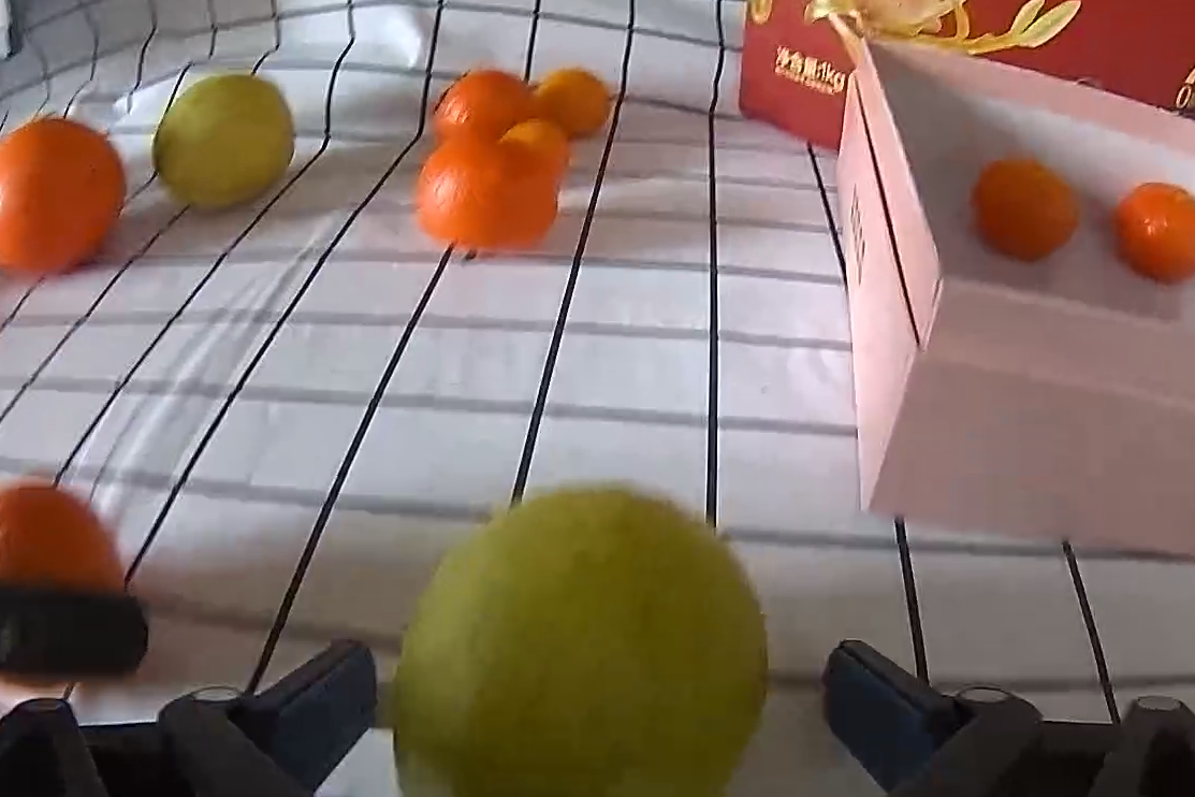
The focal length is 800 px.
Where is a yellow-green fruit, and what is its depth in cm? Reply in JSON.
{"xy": [579, 689], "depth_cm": 9.2}
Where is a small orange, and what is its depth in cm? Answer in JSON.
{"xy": [1164, 233], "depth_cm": 26.4}
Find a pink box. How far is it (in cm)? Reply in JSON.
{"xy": [1074, 399], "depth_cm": 15.3}
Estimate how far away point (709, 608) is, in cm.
10.3
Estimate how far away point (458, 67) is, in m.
0.354
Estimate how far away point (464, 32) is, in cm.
35.0
